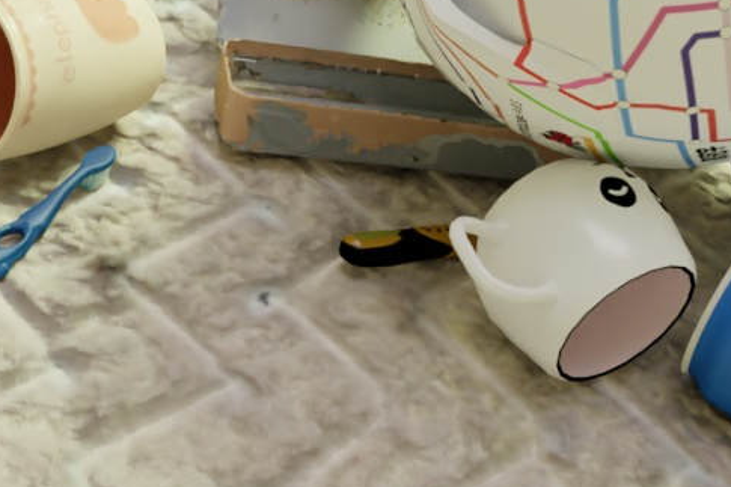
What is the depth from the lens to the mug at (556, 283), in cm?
59.0
